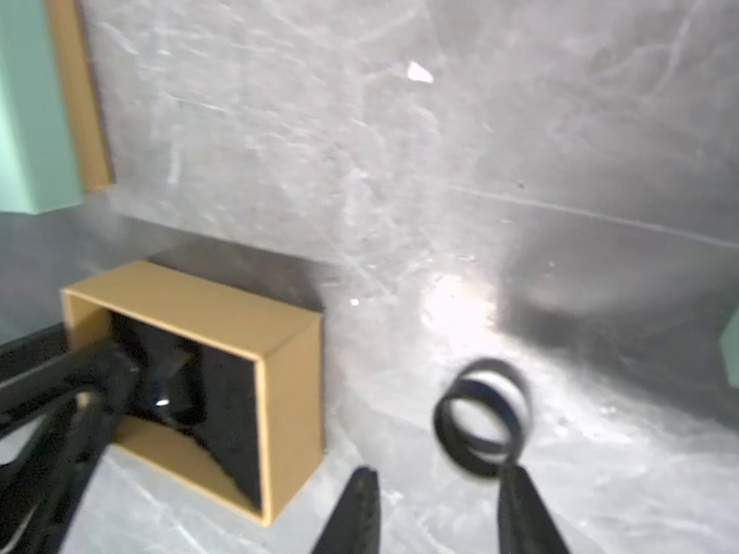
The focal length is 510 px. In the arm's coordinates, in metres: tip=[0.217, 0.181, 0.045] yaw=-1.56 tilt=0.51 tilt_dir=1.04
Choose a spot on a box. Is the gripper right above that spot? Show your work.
Box: pixel (288, 393)
Going straight down, the gripper lands at: (488, 395)
Gap right in the image: about -0.050 m
Gap up in the image: about -0.004 m
Image right, in the arm's axes = (cos(yaw), sin(yaw)) = (cos(-1.56), sin(-1.56)) = (0.011, -1.000)
Image up, in the arm's axes = (-sin(yaw), cos(yaw)) = (1.000, 0.011)
Move = gap right * image right + gap up * image up = -0.050 * (0.011, -1.000) + (-0.004) * (1.000, 0.011) = (-0.005, 0.050) m
Goal = tip + move = (0.217, 0.181) + (-0.005, 0.050) = (0.212, 0.231) m
Length of the move = sqrt((-0.005)^2 + 0.050^2) = 0.050 m
Lined up (within 0.02 m)? 0.050 >= 0.02, so no
